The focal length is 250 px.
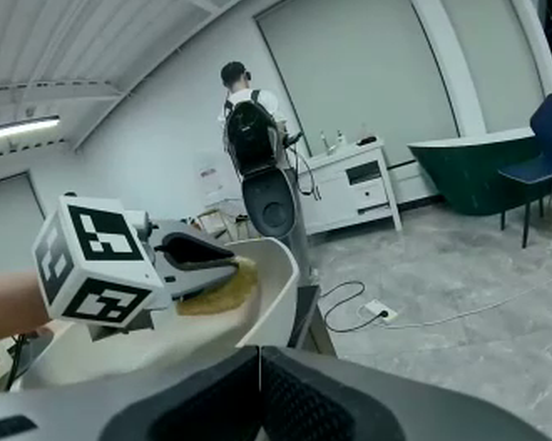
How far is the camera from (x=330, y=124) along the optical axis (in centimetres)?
253.2

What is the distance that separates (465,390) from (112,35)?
3700 mm

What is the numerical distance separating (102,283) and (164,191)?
3653 mm

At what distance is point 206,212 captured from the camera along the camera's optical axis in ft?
9.579

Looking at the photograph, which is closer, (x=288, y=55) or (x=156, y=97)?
(x=288, y=55)

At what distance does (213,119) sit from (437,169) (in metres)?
2.410

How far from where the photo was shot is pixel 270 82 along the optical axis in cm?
252.4

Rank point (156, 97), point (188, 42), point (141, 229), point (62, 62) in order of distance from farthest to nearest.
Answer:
point (156, 97) → point (188, 42) → point (62, 62) → point (141, 229)

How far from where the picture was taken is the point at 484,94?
187.3 cm

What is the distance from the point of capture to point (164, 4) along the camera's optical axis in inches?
76.27

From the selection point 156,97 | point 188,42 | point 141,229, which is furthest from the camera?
point 156,97

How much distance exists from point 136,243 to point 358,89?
268.2 cm

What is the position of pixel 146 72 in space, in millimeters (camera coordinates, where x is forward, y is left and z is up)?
(2710, 1609, 1881)

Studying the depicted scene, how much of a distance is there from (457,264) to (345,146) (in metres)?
1.422

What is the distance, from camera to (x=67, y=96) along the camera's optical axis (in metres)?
2.278

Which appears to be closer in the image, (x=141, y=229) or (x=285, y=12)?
(x=141, y=229)

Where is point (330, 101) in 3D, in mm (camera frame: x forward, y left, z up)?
(2452, -564, 1228)

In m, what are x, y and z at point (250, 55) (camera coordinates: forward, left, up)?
(2.487, 0.267, 1.803)

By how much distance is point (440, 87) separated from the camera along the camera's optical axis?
205.6cm

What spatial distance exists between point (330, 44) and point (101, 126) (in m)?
3.605

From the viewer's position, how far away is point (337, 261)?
2013mm

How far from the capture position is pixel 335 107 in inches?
96.76

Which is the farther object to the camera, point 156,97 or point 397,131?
point 156,97
